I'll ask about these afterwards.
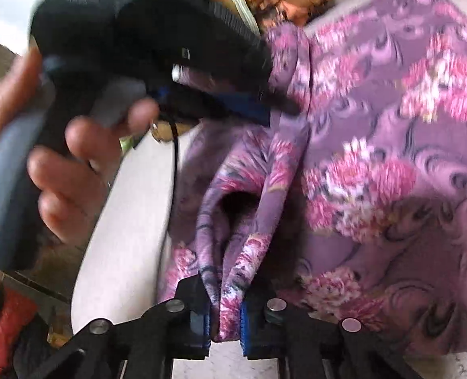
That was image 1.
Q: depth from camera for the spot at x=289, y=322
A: It's roughly 2.9 inches from the lens.
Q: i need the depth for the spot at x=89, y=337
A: It's roughly 2.3 inches from the lens.
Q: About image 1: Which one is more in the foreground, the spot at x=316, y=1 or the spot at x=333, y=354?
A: Pretty sure it's the spot at x=333, y=354.
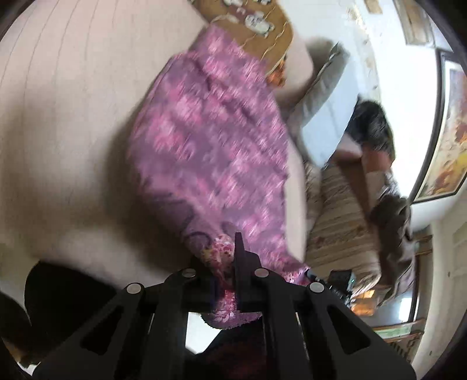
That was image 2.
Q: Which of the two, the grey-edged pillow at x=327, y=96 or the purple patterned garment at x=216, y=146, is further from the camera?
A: That's the grey-edged pillow.
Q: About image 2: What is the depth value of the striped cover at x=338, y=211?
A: It's about 28.8 inches away.
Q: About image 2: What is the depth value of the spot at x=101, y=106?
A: The spot at x=101, y=106 sits about 6.2 inches away.
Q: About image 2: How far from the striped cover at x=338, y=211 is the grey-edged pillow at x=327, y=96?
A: Around 20.4 inches, point to point.
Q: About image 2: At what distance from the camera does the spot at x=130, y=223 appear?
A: I'd estimate 7.3 inches.
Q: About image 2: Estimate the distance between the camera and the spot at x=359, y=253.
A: Depth: 22.8 inches.
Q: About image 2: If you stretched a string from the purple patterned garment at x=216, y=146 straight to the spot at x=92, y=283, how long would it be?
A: Close to 10.0 inches.
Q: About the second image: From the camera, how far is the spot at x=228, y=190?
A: Somewhere near 11.3 inches.
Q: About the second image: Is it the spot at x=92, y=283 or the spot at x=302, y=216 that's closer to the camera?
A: The closer one is the spot at x=92, y=283.
